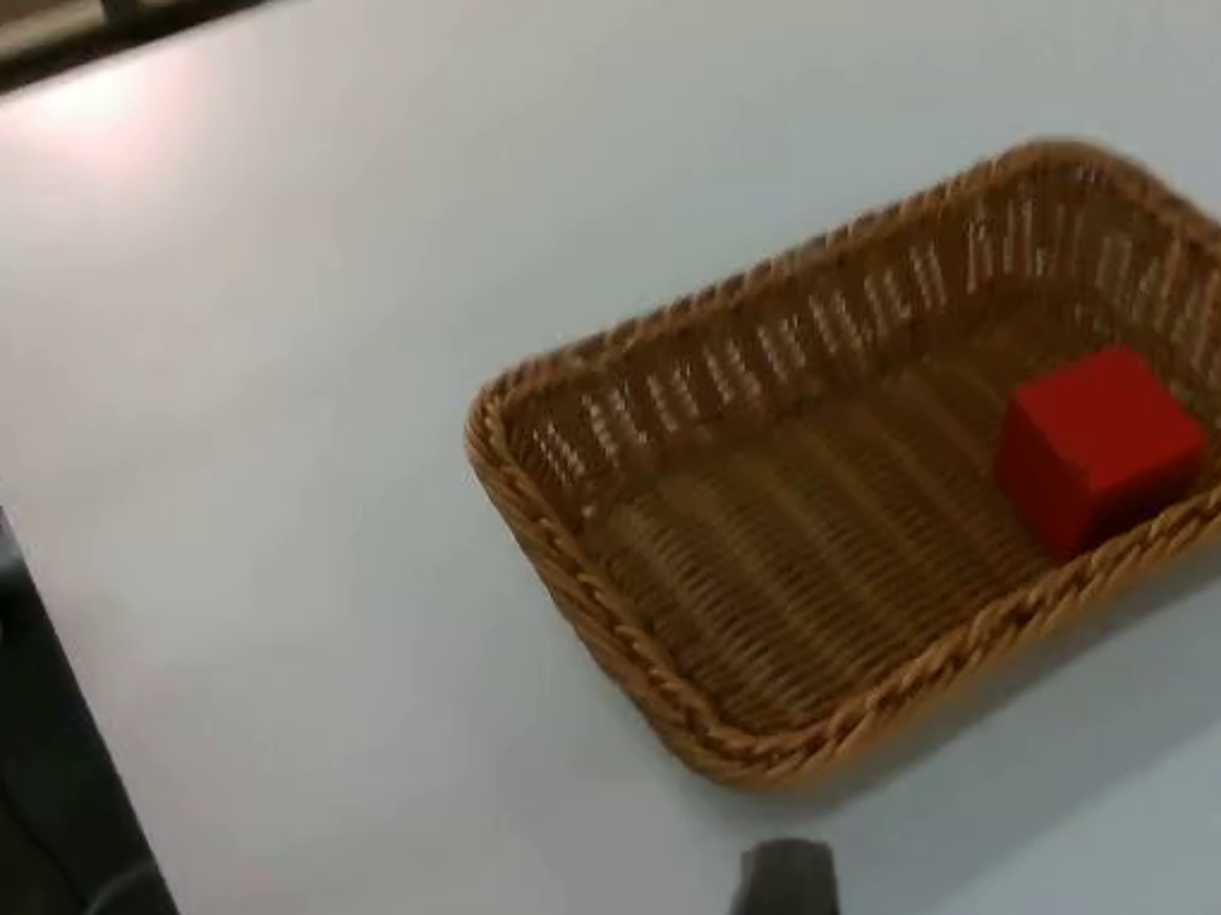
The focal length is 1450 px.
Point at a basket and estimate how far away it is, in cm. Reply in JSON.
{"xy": [740, 482], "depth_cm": 55.0}
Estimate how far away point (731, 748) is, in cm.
42.3
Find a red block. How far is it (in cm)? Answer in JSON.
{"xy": [1102, 446], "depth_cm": 48.9}
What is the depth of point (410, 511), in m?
0.562
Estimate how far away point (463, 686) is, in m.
0.510
